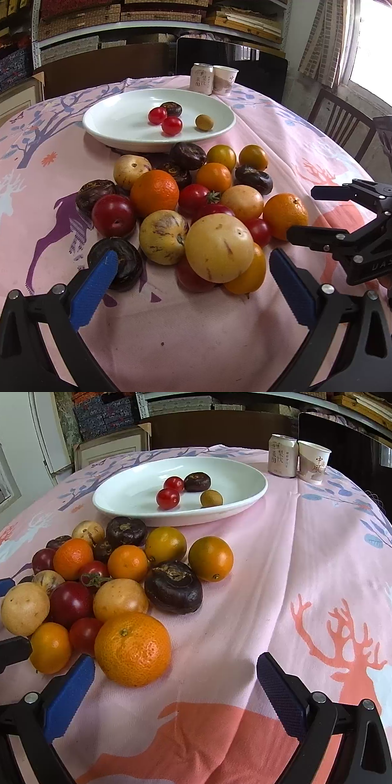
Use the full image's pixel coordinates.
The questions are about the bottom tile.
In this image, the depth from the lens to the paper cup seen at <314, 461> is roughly 0.29 m.
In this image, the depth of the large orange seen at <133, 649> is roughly 0.10 m.
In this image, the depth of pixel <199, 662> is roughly 0.12 m.
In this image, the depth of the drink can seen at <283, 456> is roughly 0.32 m.
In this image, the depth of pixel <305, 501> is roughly 0.27 m.
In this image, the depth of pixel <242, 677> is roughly 0.12 m.
